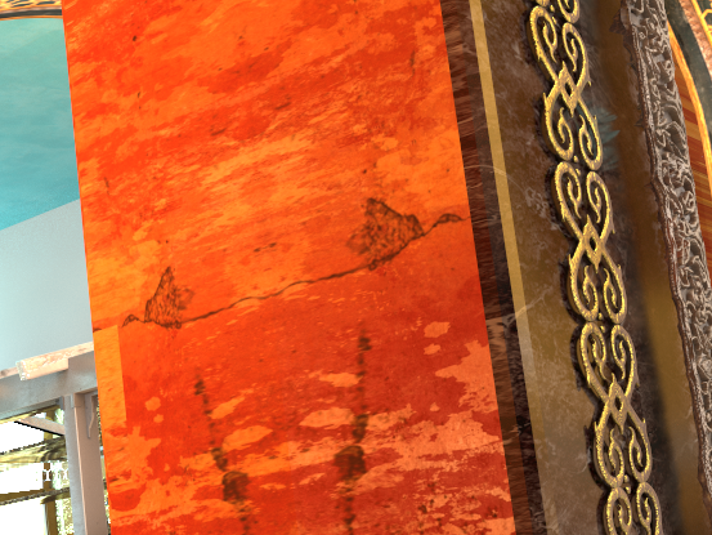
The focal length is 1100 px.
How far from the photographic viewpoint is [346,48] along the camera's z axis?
2.30 meters

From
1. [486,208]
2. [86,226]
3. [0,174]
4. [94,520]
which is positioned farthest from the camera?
[0,174]

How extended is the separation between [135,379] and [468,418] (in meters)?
0.90

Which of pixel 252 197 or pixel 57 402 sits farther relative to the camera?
pixel 57 402

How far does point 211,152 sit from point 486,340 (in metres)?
0.83

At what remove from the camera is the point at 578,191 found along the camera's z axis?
2.28 meters

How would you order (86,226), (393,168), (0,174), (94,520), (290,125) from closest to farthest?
(393,168) → (290,125) → (86,226) → (94,520) → (0,174)

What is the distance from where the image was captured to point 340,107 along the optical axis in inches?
90.2

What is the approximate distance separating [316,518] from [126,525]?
0.55 metres

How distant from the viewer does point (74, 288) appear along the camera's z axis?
35.6 feet

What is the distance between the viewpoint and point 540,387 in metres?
2.00

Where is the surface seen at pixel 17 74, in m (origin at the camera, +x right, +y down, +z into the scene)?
(-2.21, -1.28, 8.13)

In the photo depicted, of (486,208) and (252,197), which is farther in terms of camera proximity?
(252,197)

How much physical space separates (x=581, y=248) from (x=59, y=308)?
9.27 metres

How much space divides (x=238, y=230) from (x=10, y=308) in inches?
372

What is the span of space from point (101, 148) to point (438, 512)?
1.25m

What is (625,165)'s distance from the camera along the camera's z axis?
2.53 m

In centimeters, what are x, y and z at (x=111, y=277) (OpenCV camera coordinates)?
(-54, 3, 269)

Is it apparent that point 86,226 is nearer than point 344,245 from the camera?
No

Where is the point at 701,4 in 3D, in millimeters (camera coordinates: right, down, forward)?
(1913, -1501, 6050)

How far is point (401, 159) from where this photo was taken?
2.18 metres

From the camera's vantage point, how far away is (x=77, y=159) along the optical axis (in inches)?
111

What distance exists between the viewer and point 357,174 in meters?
2.25
